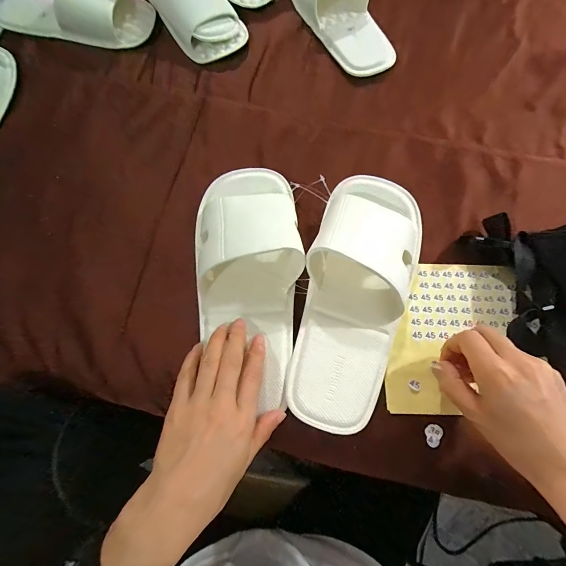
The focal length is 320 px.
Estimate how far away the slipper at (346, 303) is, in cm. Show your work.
Edges: (386, 179), (313, 426)
True size across the view ≈ 25.7 cm
Size in the image = sqrt((386 - 313)^2 + (426 - 179)^2) = 258 px
Distance = focal length * true size / size in the image = 320 * 25.7 / 258 = 31.9 cm
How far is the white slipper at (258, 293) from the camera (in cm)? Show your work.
Edges: (258, 168), (258, 411)
True size across the view ≈ 25.4 cm
Size in the image = 411 - 168 = 243 px
Distance = focal length * true size / size in the image = 320 * 25.4 / 243 = 33.4 cm
